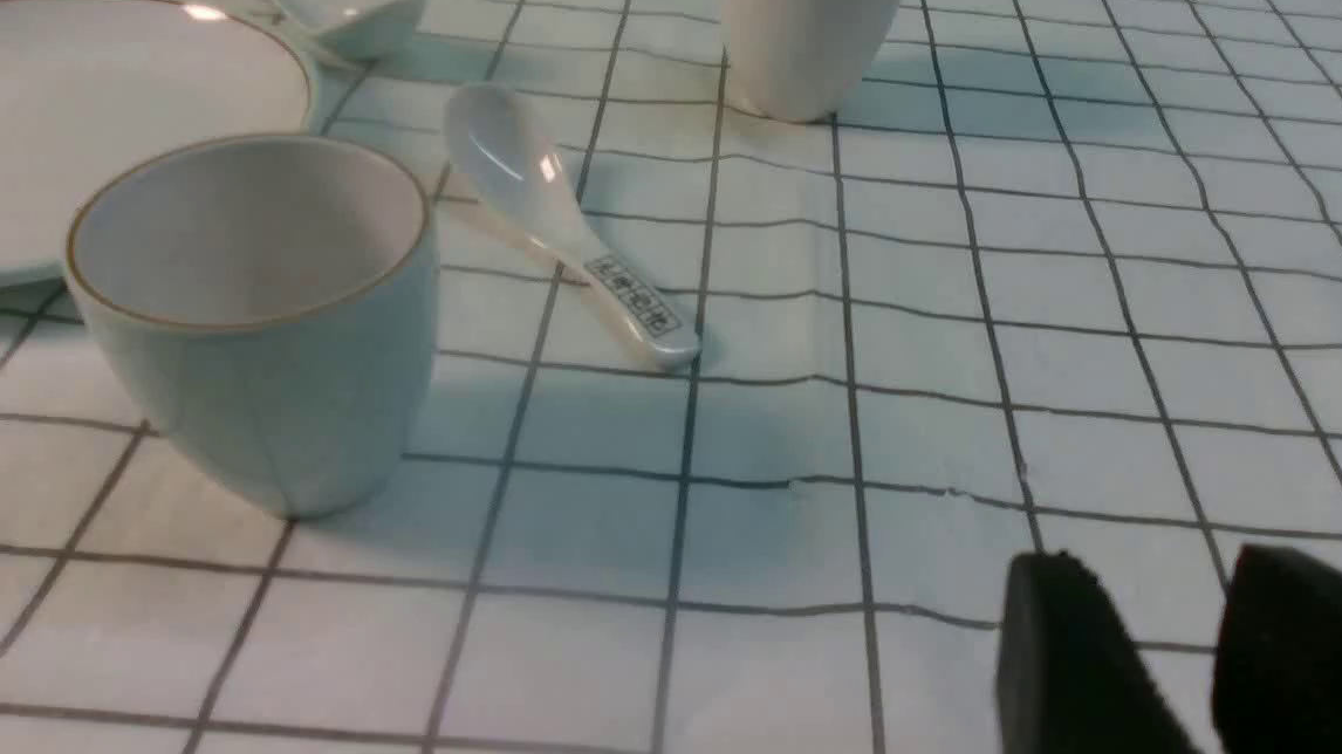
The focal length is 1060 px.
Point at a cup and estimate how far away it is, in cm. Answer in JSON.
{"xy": [252, 254], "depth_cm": 26.6}
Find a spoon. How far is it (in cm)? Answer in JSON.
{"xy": [501, 152], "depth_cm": 36.6}
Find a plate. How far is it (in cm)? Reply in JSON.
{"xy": [137, 76], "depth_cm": 39.8}
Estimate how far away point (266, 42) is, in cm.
40.7
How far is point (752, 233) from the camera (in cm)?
37.6
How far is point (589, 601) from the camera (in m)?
0.26
